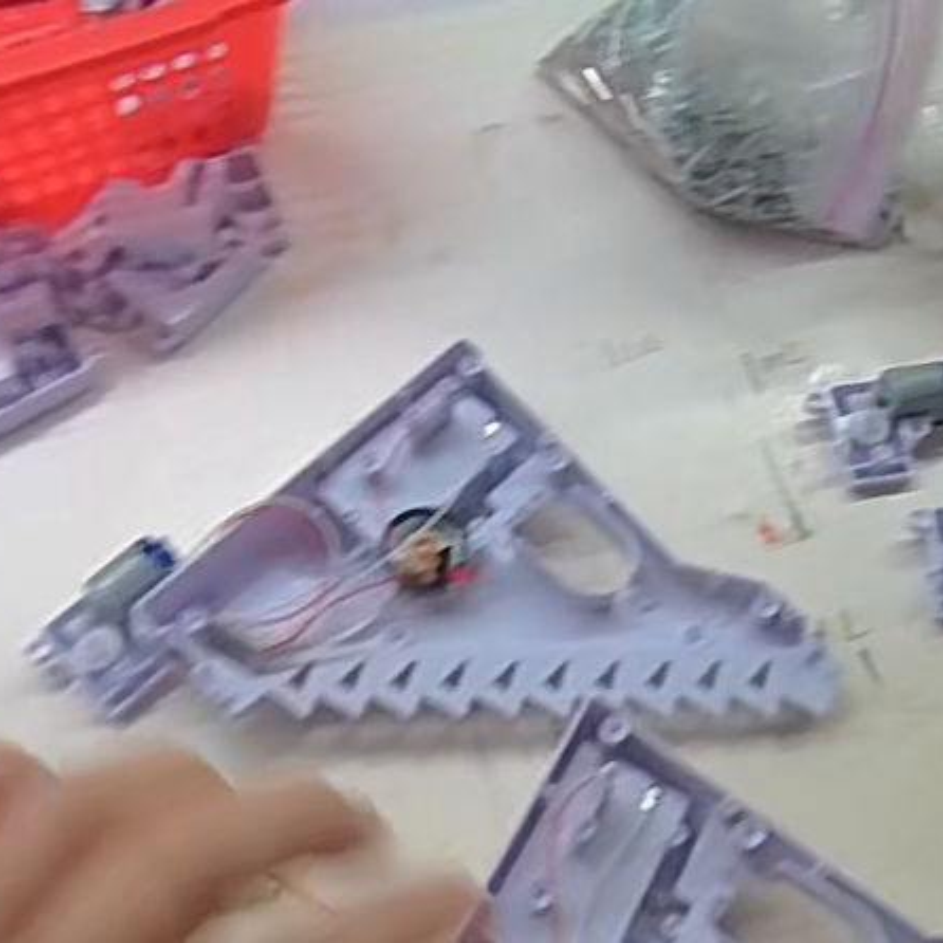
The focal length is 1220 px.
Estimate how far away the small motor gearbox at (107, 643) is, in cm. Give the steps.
Edges: (175, 550), (51, 685)
Real size ~ 5.6 cm
Size in the image = sqrt((175 - 51)**2 + (685 - 550)**2) = 183 px
Depth = focal length * real size / size in the image = 1220 * 5.6 / 183 = 37.3 cm
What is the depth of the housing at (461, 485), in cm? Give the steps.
Edges: (131, 620), (803, 616)
Real size ~ 20.0 cm
Size in the image = sqrt((803 - 131)**2 + (620 - 616)**2) = 672 px
Depth = focal length * real size / size in the image = 1220 * 20.0 / 672 = 36.3 cm
